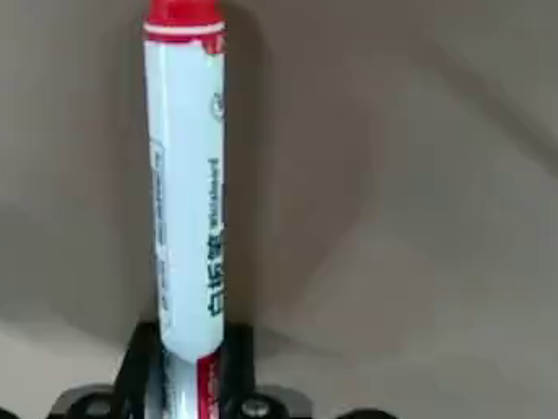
Q: Could you estimate how far the point at (143, 246) is from the camera?
A. 5.2 cm B. 14.2 cm C. 8.6 cm
A: B. 14.2 cm
Q: Could you estimate how far the whiteboard marker at pixel (187, 195) is from the camera?
A. 7.9 cm B. 25.4 cm C. 11.7 cm D. 17.2 cm
A: C. 11.7 cm
Q: Could you estimate how far the point at (103, 15) is from the camera?
A. 23.6 cm B. 12.0 cm
A: B. 12.0 cm
Q: Could you estimate how far the point at (245, 401) is from the camera?
A. 5.9 cm B. 1.6 cm C. 11.4 cm D. 3.0 cm
A: C. 11.4 cm
Q: Could you estimate how far the point at (234, 304) is from the camera?
A. 29.4 cm B. 15.0 cm C. 3.9 cm D. 7.6 cm
A: B. 15.0 cm
Q: Could you estimate how far the point at (443, 122) is from the camera?
A. 8.0 cm B. 22.4 cm C. 4.8 cm D. 13.4 cm
A: D. 13.4 cm
